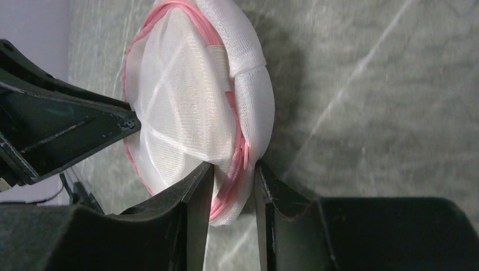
the pink zipper at column 225, row 197 L-R distance from jaws ... Left: 5 mm
TCP lateral offset to the bag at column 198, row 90 ... Left: 18 mm
the bag along-axis offset from the jaw tips ... 18 mm
